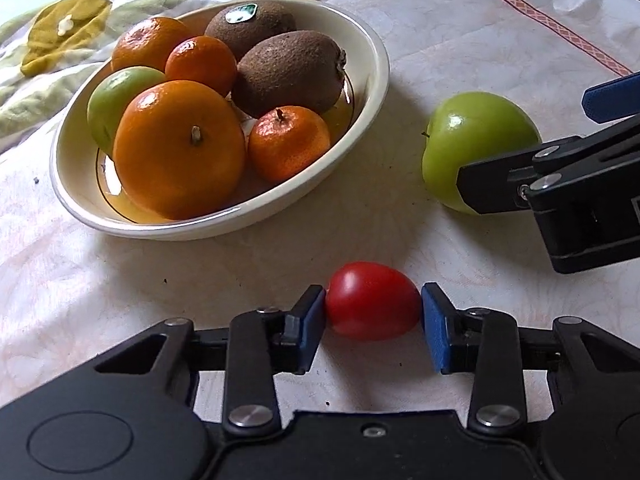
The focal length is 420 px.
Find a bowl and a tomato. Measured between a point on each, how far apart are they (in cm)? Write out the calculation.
Bowl: at (83, 177), depth: about 19.1 cm
Tomato: at (373, 301), depth: about 13.6 cm
Difference across the image: about 16.7 cm
Depth difference = 19.1 - 13.6 = 5.5 cm
Straight-line distance = sqrt(difference across the image^2 + depth difference^2) = sqrt(16.7^2 + 5.5^2) = 17.6 cm
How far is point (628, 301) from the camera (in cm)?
16.1
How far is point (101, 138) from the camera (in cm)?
18.3
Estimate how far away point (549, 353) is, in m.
0.092
